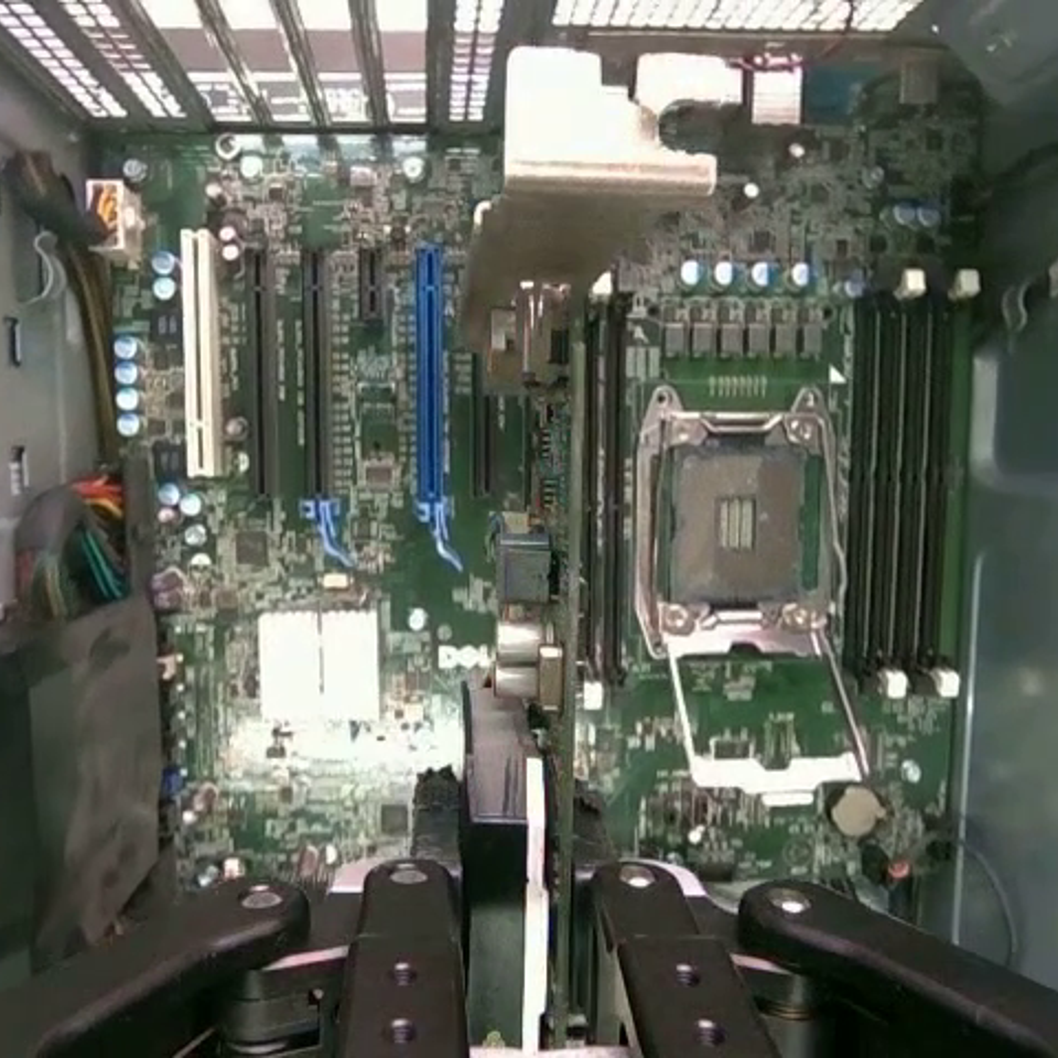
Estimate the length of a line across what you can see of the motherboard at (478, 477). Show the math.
True span ≈ 30.4 cm
Edge pixels: (158, 481), (963, 473)
Span in pixels = √((963 - 158)² + (481 - 473)²) = 805 px
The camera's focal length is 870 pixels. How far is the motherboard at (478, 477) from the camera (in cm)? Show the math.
Depth = focal length × true span / span in pixels = 870 × 30.4 / 805 = 32.9 cm
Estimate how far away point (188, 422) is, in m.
0.31
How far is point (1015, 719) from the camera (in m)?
0.31
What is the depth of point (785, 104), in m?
0.29
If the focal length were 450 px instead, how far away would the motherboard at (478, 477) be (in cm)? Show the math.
Depth = focal length × true span / span in pixels = 450 × 30.4 / 805 = 17.0 cm
